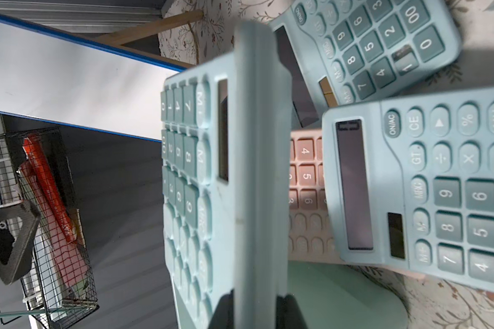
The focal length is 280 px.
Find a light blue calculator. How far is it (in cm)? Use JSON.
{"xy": [470, 181], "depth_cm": 17.3}
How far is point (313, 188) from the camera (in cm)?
25.0
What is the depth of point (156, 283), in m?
0.77
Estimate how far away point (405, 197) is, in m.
0.20
